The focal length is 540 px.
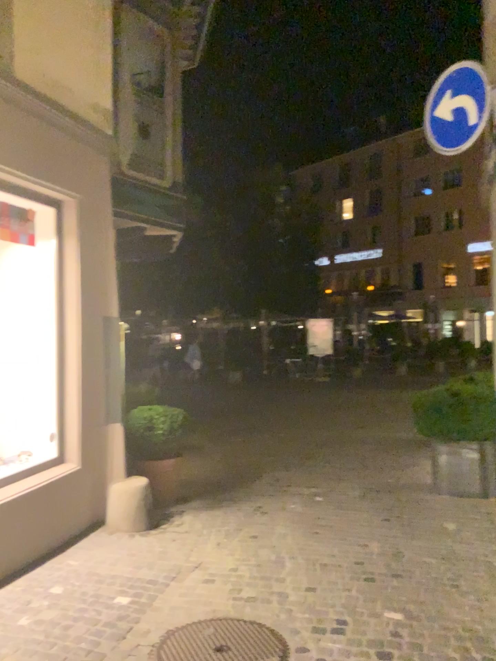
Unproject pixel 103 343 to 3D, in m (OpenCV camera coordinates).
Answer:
(-1.30, 0.18, 4.93)

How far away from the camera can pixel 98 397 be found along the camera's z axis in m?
4.86

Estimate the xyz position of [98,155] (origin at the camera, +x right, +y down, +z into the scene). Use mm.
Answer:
(-1282, -1451, 4691)

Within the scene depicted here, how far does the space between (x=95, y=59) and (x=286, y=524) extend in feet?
14.3

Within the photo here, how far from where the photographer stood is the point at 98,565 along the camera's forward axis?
397cm

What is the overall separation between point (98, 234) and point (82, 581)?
2.75 m

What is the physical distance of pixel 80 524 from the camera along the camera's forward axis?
4.53 meters

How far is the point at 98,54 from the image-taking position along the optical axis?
4.73m

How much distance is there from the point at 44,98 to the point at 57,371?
7.20ft

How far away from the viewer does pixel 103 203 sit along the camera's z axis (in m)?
4.80

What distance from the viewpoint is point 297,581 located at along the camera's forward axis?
370 centimetres

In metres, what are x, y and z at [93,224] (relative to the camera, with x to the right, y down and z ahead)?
(-1.34, -0.86, 4.72)

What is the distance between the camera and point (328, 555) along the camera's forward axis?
412 cm

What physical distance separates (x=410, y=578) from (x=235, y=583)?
1.19m

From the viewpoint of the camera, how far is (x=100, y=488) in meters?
4.87

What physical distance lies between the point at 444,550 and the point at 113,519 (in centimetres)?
270

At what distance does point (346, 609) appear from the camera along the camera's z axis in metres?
3.27

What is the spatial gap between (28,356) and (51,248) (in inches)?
37.9
